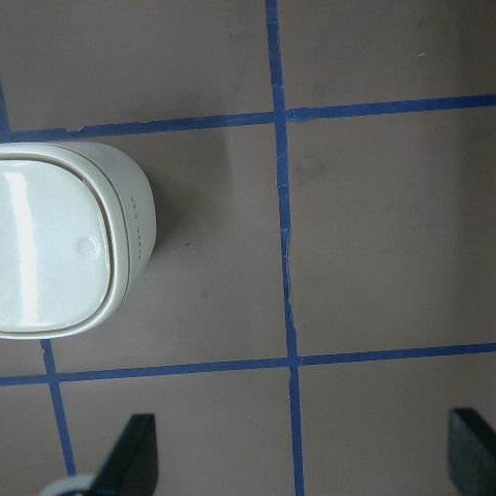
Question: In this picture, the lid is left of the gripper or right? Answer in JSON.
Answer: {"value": "left"}

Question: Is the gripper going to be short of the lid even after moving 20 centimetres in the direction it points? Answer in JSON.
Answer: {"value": false}

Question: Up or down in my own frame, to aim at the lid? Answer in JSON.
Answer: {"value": "up"}

